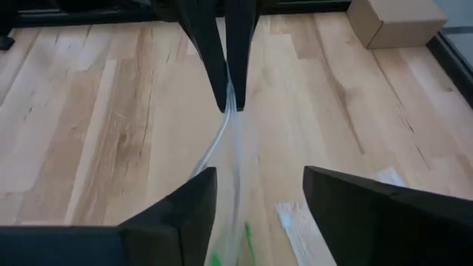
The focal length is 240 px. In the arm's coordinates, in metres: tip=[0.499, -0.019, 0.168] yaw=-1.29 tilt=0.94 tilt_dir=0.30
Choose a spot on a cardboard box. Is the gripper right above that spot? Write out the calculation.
Cardboard box: at (393, 23)
Spot straight below the gripper: (251, 240)
Offset right in the picture ≈ 0.224 m
Offset up in the picture ≈ 0.299 m
Picture right, in the arm's axes = (cos(yaw), sin(yaw)) = (cos(-1.29), sin(-1.29)) = (0.277, -0.961)
Picture up, in the arm's axes = (-sin(yaw), cos(yaw)) = (0.961, 0.277)
Move = offset right × picture right + offset up × picture up = 0.224 × (0.277, -0.961) + 0.299 × (0.961, 0.277) = (0.349, -0.132) m
Target = tip + move = (0.499, -0.019) + (0.349, -0.132) = (0.848, -0.151) m
Distance to move = √(0.349² + (-0.132)²) = 0.373 m
Lined up (within 0.02 m)? 0.373 ≥ 0.02, so no
